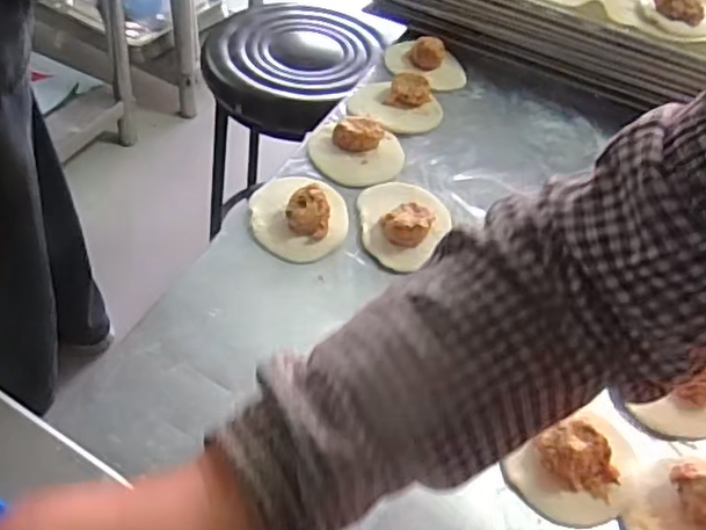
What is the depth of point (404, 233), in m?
0.620
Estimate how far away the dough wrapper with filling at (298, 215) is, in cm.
62.7
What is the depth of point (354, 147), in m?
0.676
